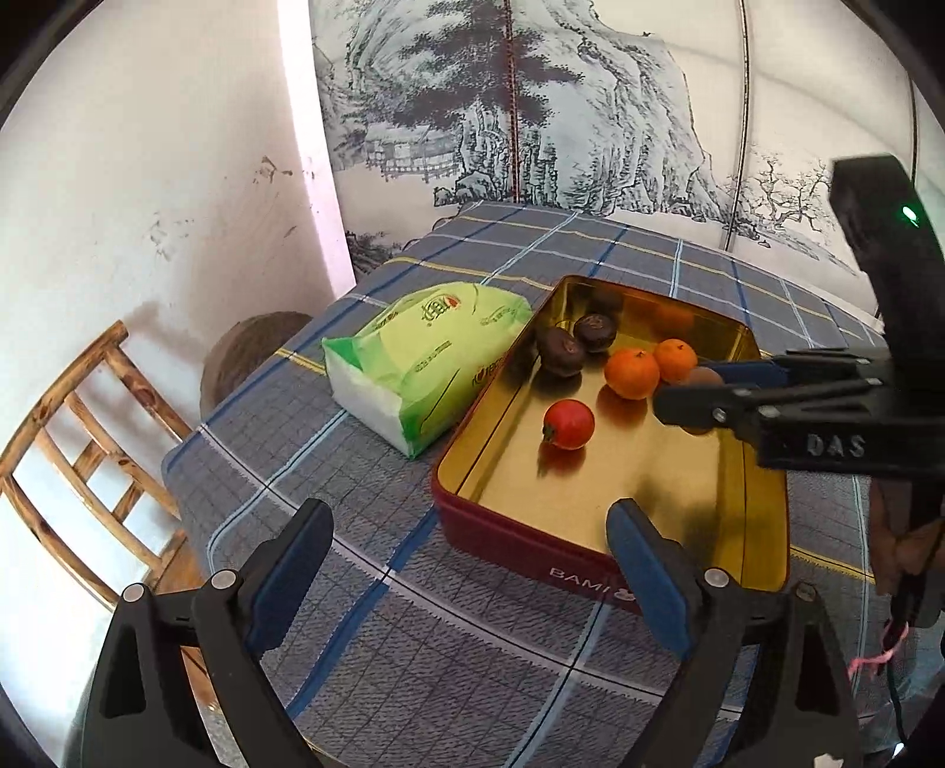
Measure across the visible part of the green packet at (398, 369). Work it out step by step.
True span ≈ 12.0 cm
Opposite edges: (361, 420), (464, 282)
Span in pixels = √((464 - 361)² + (420 - 282)²) = 172 px
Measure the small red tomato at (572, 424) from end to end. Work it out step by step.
True span ≈ 3.1 cm
Opposite edges: (543, 417), (593, 430)
Span in pixels = √((593 - 543)² + (430 - 417)²) = 52 px
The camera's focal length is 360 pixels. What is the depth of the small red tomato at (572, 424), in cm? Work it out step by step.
Distance from the camera = focal length × true span / span in pixels = 360 × 3.1 / 52 = 21.5 cm
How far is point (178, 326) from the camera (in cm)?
60.4
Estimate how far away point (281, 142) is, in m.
0.675
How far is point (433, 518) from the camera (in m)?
0.195
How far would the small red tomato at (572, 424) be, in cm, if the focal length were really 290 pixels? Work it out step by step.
Distance from the camera = focal length × true span / span in pixels = 290 × 3.1 / 52 = 17.3 cm
